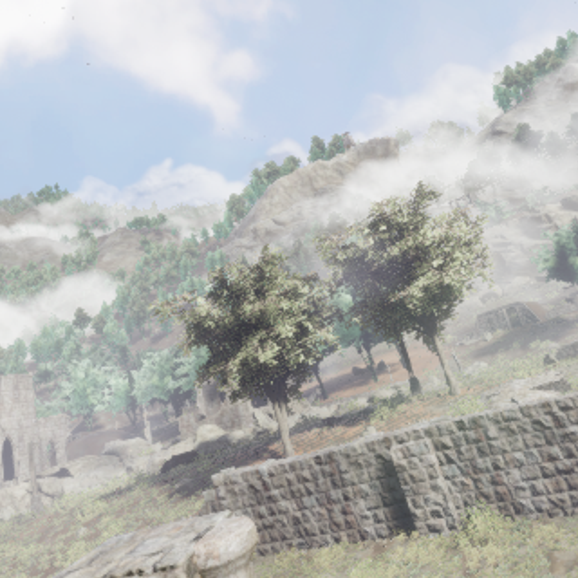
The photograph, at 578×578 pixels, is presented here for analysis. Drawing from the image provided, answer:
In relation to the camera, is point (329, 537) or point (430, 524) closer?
point (430, 524)

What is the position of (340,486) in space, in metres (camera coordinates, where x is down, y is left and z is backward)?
(6.37, -1.67, -20.37)

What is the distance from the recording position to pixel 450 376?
31.5 metres

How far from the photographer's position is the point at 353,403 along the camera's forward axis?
4869cm

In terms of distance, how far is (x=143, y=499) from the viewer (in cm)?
3383

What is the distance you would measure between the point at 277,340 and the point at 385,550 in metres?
10.6

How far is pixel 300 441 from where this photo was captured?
107ft

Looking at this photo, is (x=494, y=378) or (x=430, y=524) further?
(x=494, y=378)

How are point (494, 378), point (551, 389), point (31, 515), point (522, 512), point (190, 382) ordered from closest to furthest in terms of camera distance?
point (522, 512) → point (551, 389) → point (494, 378) → point (31, 515) → point (190, 382)

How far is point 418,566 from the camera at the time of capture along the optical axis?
687 inches

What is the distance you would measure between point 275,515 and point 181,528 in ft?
55.3

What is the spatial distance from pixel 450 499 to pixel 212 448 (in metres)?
33.7

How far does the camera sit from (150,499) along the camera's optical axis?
3317 cm

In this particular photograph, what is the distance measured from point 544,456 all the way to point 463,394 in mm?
13271

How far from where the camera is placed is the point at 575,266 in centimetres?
5213

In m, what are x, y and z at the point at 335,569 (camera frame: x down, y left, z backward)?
(8.29, -1.36, -18.96)

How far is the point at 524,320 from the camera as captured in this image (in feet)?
198

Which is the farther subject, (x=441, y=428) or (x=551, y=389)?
(x=551, y=389)

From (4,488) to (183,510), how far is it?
30.6 meters

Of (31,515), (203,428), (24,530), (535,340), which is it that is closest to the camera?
(24,530)

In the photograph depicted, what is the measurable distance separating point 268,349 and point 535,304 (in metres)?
43.6

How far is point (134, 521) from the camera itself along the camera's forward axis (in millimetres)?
30767

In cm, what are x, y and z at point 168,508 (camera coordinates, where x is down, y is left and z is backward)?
(1068, 605, -3071)
